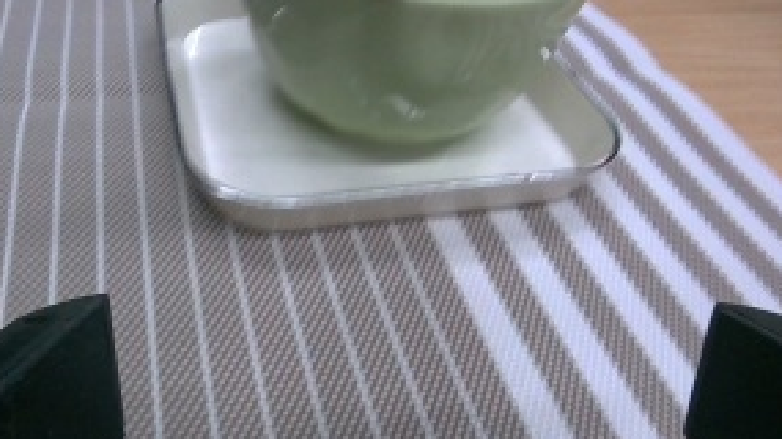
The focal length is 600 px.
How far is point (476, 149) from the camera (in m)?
0.22
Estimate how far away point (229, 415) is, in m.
0.15
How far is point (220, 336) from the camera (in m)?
0.16
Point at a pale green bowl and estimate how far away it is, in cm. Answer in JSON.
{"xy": [401, 64], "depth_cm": 16.8}
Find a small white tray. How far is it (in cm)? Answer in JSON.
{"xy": [286, 174], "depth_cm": 20.2}
